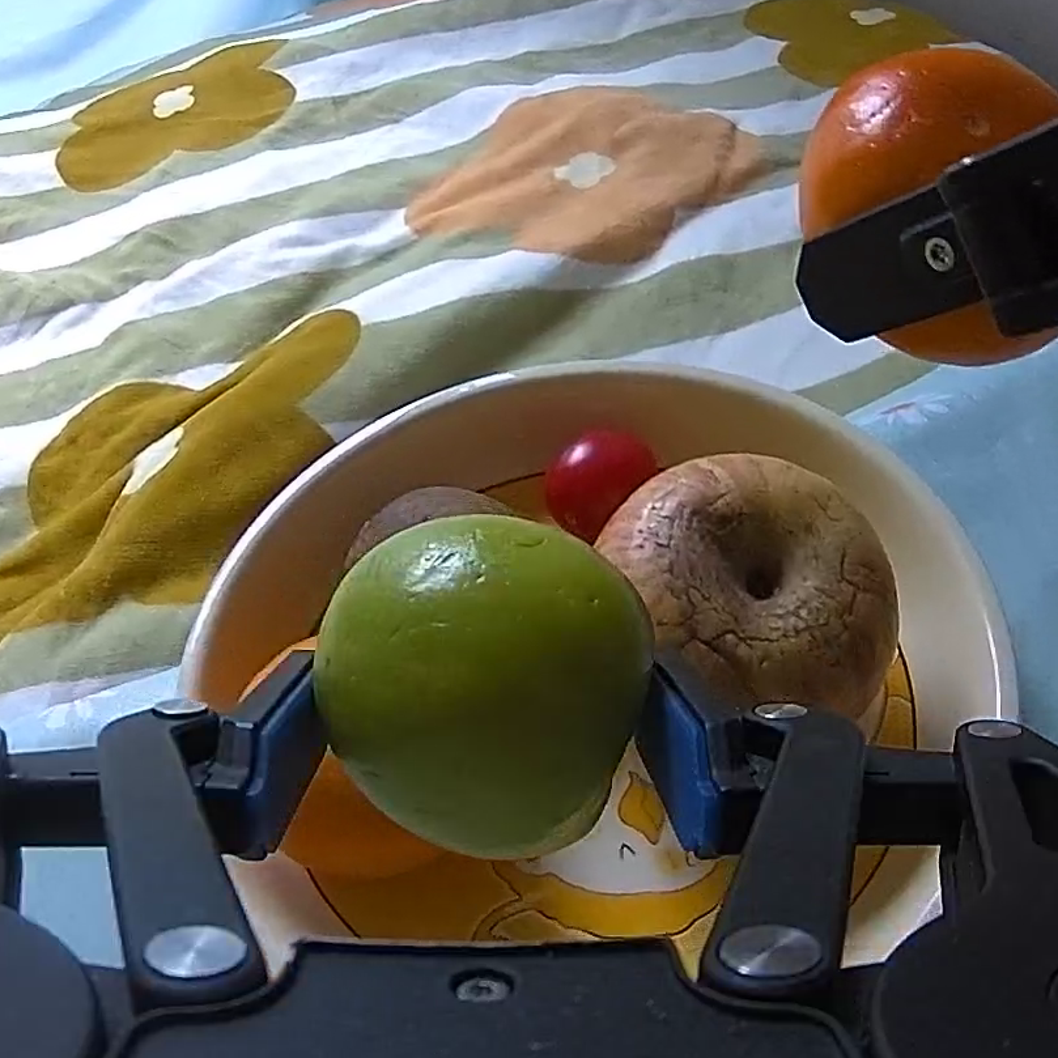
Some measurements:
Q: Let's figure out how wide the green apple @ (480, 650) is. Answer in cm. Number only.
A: 4.5
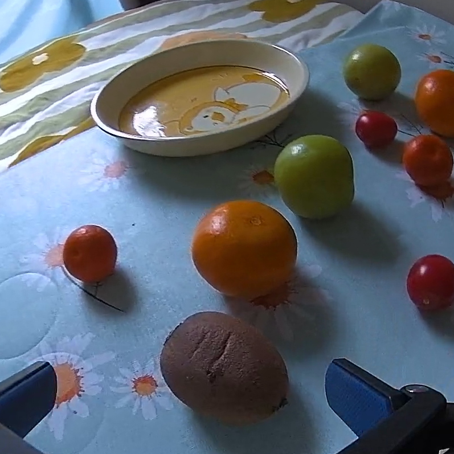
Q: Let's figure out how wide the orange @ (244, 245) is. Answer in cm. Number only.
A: 5.7
